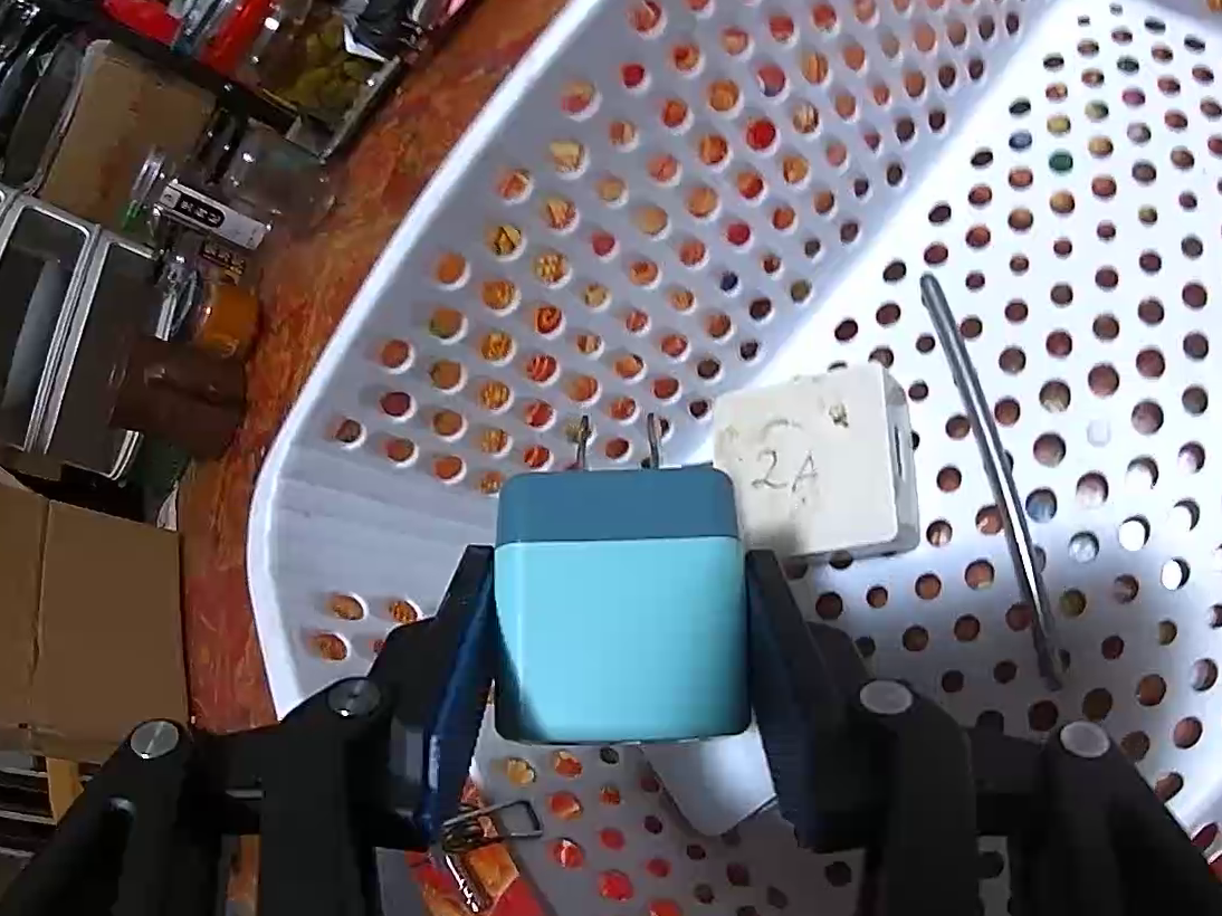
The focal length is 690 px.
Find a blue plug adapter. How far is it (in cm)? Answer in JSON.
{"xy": [618, 608], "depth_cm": 10.2}
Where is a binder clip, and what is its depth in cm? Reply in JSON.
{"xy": [493, 831], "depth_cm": 12.3}
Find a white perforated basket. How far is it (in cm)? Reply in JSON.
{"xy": [526, 88], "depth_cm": 13.3}
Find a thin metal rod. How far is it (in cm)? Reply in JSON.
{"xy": [995, 468], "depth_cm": 15.2}
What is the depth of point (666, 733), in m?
0.095
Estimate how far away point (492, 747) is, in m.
0.138
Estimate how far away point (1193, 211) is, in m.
0.131
